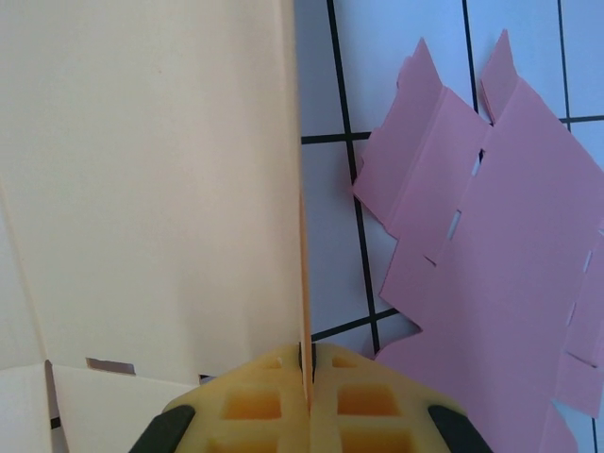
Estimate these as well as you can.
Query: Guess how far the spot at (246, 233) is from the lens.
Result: ~0.122 m
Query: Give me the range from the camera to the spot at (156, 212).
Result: ~0.122 m
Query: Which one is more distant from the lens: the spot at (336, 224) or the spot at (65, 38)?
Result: The spot at (336, 224)
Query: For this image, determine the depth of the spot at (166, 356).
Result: ~0.127 m
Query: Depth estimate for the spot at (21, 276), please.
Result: ~0.128 m
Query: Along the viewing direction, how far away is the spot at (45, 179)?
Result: ~0.123 m
